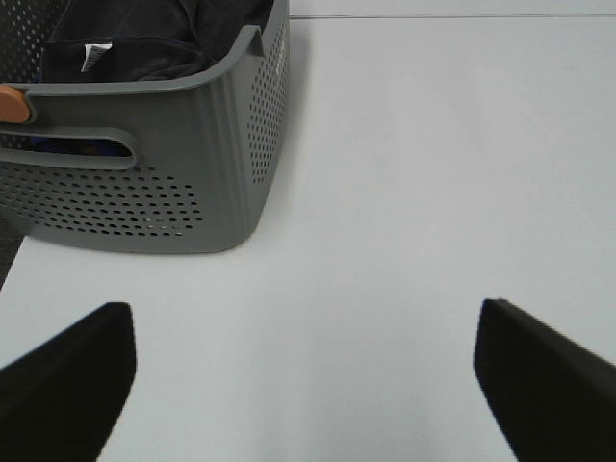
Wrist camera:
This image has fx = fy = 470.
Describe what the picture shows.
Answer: A grey perforated plastic basket holding dark fabric sits at the upper left of a plain white surface, with two dark gripper fingers at the bottom corners.
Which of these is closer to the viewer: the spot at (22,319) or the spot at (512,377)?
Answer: spot at (512,377)
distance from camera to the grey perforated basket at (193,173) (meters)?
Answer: 0.34
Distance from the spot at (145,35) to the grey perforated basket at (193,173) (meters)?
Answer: 0.23
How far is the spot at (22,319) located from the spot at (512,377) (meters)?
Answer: 0.40
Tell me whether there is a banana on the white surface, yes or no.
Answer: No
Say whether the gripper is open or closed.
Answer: Open
